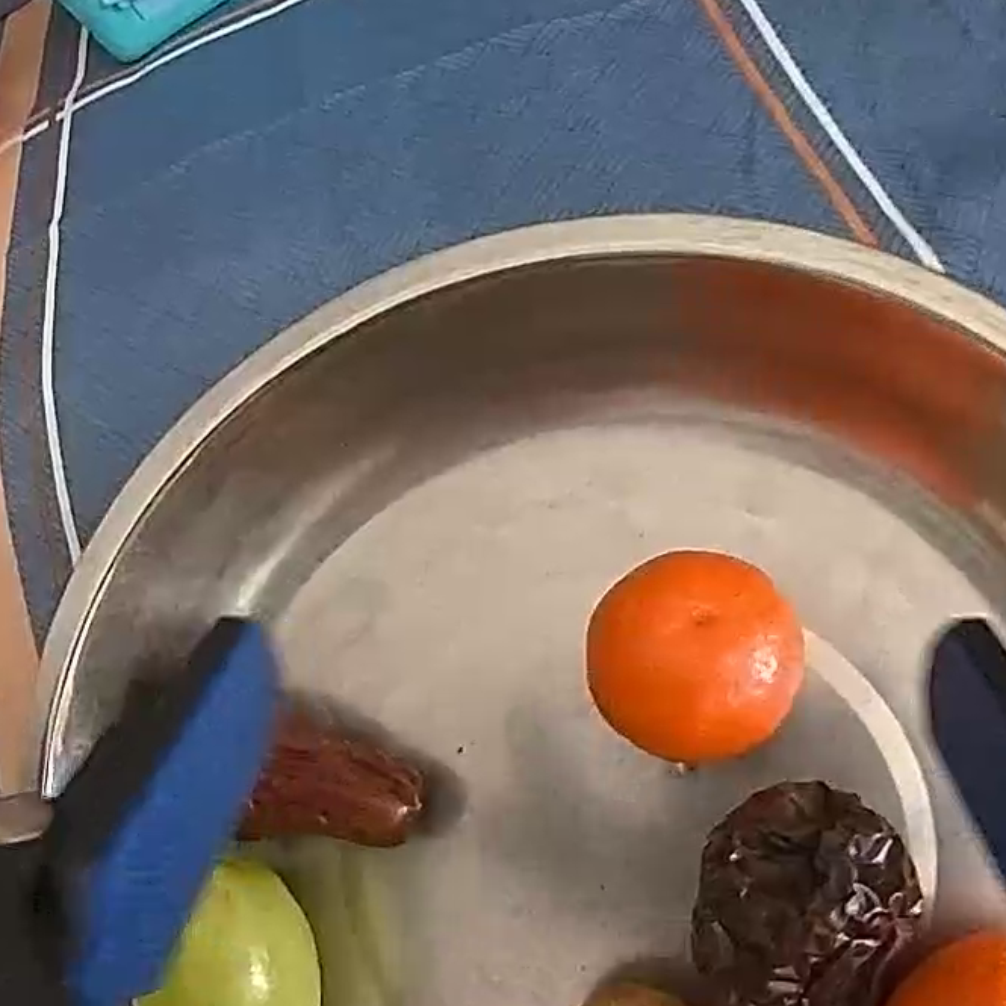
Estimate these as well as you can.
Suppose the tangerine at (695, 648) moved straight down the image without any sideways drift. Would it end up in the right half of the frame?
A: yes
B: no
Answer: A
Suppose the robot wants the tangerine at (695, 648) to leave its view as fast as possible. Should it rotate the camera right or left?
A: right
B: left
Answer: B
